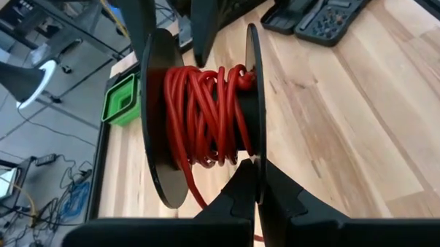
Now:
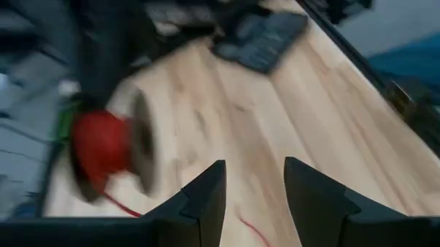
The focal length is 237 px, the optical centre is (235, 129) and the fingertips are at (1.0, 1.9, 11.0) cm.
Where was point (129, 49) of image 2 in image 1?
[218, 9]
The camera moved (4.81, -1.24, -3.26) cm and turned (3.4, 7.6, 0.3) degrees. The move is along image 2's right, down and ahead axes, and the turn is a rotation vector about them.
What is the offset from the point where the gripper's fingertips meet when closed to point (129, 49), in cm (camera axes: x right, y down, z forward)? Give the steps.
Match in image 1: (218, 9)
Lens distortion: small
With the camera's turn undone = (218, 9) rotated by (-3.4, -7.6, -0.3) degrees = (186, 24)
Disparity in x = 186 - 129 = 57 px
Pixels from centre = 186 - 235 = -49 px
Depth = (focal length · move right - pixels from centre · move ahead) / disparity = (237 · 4.81 - (-49) · (-3.26)) / 57 = (1139.97 - 159.74) / 57 = 980.23 / 57 = 17.2 cm
Right of the camera = (x - centre x) · depth / focal length = (129 - 235) · 17.2 / 237 = -7.7 cm
Down from the camera = (y - centre y) · depth / focal length = (49 - 129) · 17.2 / 237 = -5.8 cm
Offset = (right, down, depth) - fingertips = (-7.7, -5.8, 17.2) - (1.0, 1.9, 11.0) = (-8.7, -7.7, 6.2) cm
Would closing now pinch that exact spot? no
